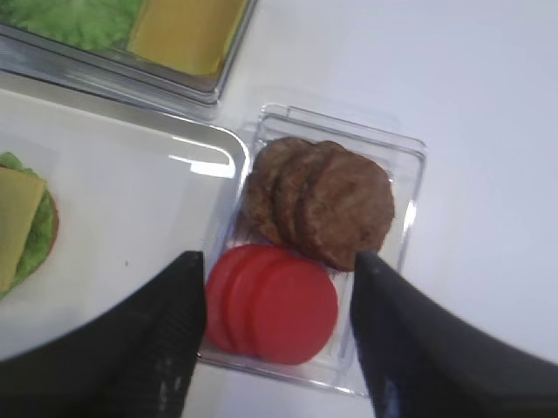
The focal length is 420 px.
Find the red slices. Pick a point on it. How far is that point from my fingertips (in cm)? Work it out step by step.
Where the fingertips would meet: at (279, 282), depth ≈ 12.2 cm
Red slices: at (275, 306), depth ≈ 30.8 cm
Ahead = object depth - fingertip depth = 30.8 - 12.2 = 18.6 cm
Right of the fingertips ≈ -0.4 cm
Down from the fingertips ≈ 5.5 cm
Straight-line distance = √(ahead² + right² + down²) = √(18.6² + (-0.4)² + 5.5²) = 19.4 cm
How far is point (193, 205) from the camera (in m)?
0.356
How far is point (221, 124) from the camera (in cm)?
37.1
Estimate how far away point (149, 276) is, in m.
0.345
